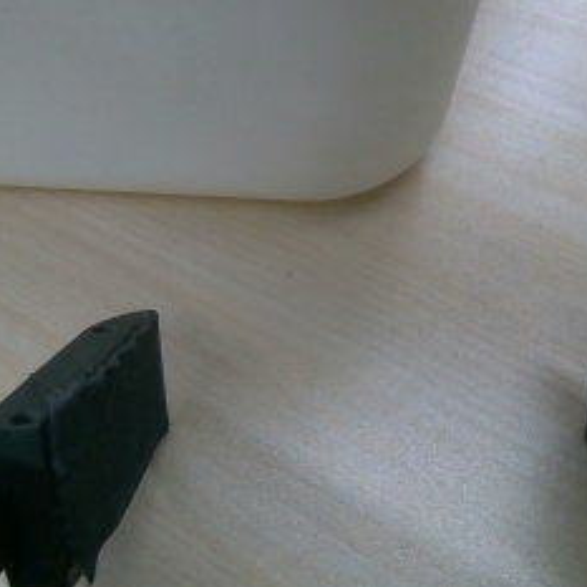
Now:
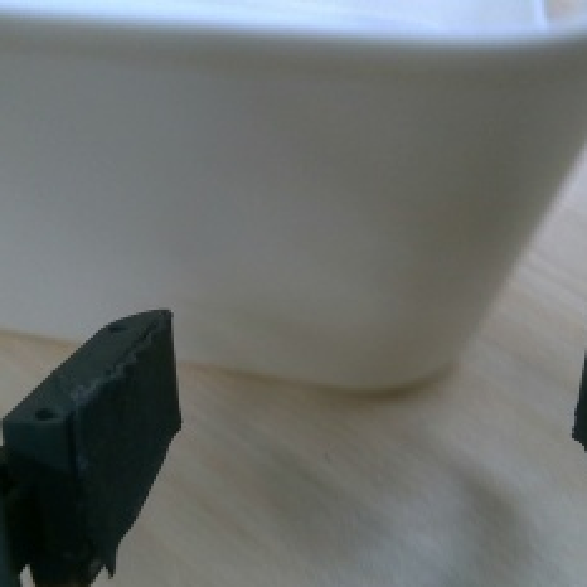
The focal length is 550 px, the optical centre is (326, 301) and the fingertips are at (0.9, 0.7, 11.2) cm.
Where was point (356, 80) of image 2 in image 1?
out of view
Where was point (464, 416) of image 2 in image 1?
[435, 221]
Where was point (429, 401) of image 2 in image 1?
[394, 210]
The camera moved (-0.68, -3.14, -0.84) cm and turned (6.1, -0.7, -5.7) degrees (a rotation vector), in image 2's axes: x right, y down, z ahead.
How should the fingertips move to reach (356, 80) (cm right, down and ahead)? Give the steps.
In image 1: out of view, so can't triangulate
Estimated depth ~ 8.2 cm
Right of the camera = (x - centre x) * depth / focal length = (356 - 326) * 8.2 / 550 = 0.4 cm
Down from the camera = (y - centre y) * depth / focal length = (80 - 301) * 8.2 / 550 = -3.3 cm
Offset = (right, down, depth) - fingertips = (0.4, -3.3, 8.2) - (0.9, 0.7, 11.2) = (-0.5, -4.0, -3.0) cm
Between the fingers? no
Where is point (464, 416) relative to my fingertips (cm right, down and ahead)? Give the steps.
In image 1: (435, 221)
Lens distortion: small
Corrected for the turn = (435, 221) rotated by (-6.1, 0.7, 5.7) degrees = (445, 291)
Parallax in y = 291 - 416 = -125 px
Pixels from centre = 291 - 301 = -10 px
Depth = (focal length * move down - pixels from centre * move ahead) / parallax = (550 * (-3.14) - (-10) * (-0.84)) / (-125) = (-1727 - 8.4) / (-125) = -1735.4 / (-125) = 13.9 cm
Right of the camera = (x - centre x) * depth / focal length = (464 - 326) * 13.9 / 550 = 3.5 cm
Down from the camera = (y - centre y) * depth / focal length = (416 - 301) * 13.9 / 550 = 2.9 cm
Offset = (right, down, depth) - fingertips = (3.5, 2.9, 13.9) - (0.9, 0.7, 11.2) = (2.6, 2.2, 2.7) cm
Between the fingers? no
